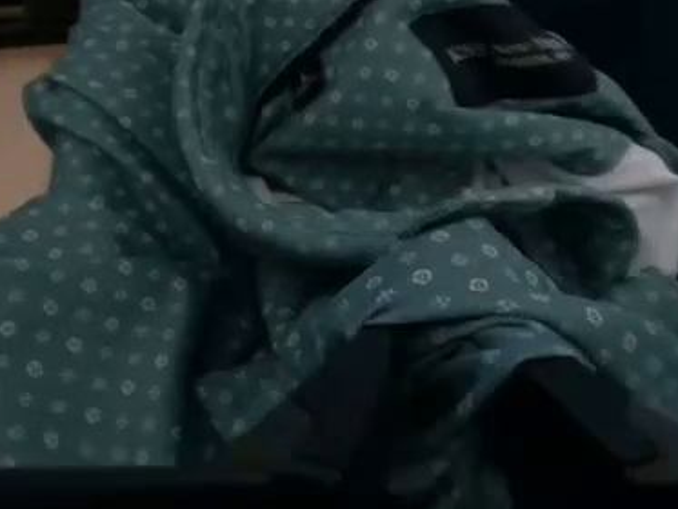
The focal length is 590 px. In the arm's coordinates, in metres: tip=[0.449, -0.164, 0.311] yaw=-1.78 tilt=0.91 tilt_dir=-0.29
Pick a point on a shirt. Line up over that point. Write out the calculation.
Shirt: at (451, 322)
Going straight down, the gripper lands at: (437, 342)
Offset right in the picture ≈ 0.001 m
Offset up in the picture ≈ 0.000 m
Picture right, in the arm's axes = (cos(yaw), sin(yaw)) = (cos(-1.78), sin(-1.78)) = (-0.208, -0.978)
Picture up, in the arm's axes = (-sin(yaw), cos(yaw)) = (0.978, -0.208)
Move = offset right · picture right + offset up · picture up = 0.001 · (-0.208, -0.978) + 0.000 · (0.978, -0.208) = (0.000, -0.001) m
New position = tip + move = (0.449, -0.164) + (0.000, -0.001) = (0.449, -0.165) m
Distance to move = √(0.000² + (-0.001)²) = 0.001 m
Lined up before moving (within 0.02 m)? 0.001 < 0.02, so yes
